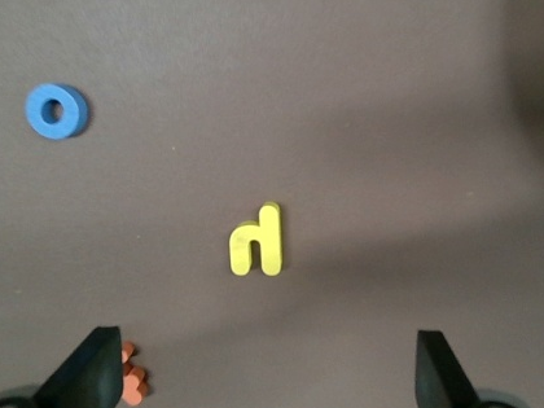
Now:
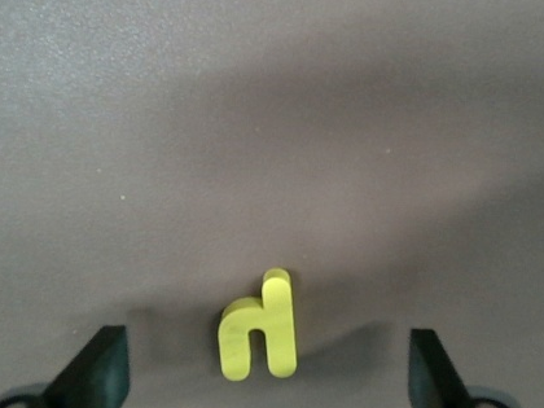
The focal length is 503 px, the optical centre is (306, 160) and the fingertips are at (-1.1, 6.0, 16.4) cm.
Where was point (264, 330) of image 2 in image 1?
[260, 241]
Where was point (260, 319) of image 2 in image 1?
[257, 233]
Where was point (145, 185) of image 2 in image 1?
[188, 141]
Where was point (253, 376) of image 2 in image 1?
[251, 272]
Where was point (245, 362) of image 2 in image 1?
[246, 262]
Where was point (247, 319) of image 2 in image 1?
[248, 233]
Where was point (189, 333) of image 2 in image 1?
[211, 240]
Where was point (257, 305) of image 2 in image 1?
[255, 223]
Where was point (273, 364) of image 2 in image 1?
[265, 266]
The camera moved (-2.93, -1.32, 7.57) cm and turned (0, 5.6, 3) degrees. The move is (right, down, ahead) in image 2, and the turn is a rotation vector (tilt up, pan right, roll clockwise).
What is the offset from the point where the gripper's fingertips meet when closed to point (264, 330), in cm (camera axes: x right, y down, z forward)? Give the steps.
Same point in image 1: (260, 241)
Lens distortion: small
With the camera's turn undone = (260, 241) rotated by (0, -5.6, -3) degrees = (214, 246)
Parallax in y = 246 - 330 = -84 px
Pixels from centre = 246 - 160 = 86 px
Depth = (focal length × move down - pixels from centre × move ahead) / parallax = (503 × (-1.32) - 86 × 7.57) / (-84) = (-663.96 - 651.02) / (-84) = -1314.98 / (-84) = 15.7 cm
Right of the camera = (x - centre x) × depth / focal length = (264 - 306) × 15.7 / 503 = -1.3 cm
Down from the camera = (y - centre y) × depth / focal length = (330 - 160) × 15.7 / 503 = 5.3 cm
Offset = (right, down, depth) - fingertips = (-1.3, 5.3, 15.7) - (-1.1, 6.0, 16.4) = (-0.2, -0.7, -0.7) cm
Between the fingers? yes
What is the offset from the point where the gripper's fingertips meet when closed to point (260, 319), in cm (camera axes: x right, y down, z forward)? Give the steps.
Same point in image 1: (257, 233)
Lens distortion: small
With the camera's turn undone = (257, 233) rotated by (0, -5.6, -3) degrees = (211, 238)
Parallax in y = 238 - 319 = -81 px
Pixels from centre = 238 - 160 = 78 px
Depth = (focal length × move down - pixels from centre × move ahead) / parallax = (503 × (-1.32) - 78 × 7.57) / (-81) = (-663.96 - 590.46) / (-81) = -1254.42 / (-81) = 15.5 cm
Right of the camera = (x - centre x) × depth / focal length = (260 - 306) × 15.5 / 503 = -1.4 cm
Down from the camera = (y - centre y) × depth / focal length = (319 - 160) × 15.5 / 503 = 4.9 cm
Offset = (right, down, depth) - fingertips = (-1.4, 4.9, 15.5) - (-1.1, 6.0, 16.4) = (-0.3, -1.1, -0.9) cm
Between the fingers? maybe
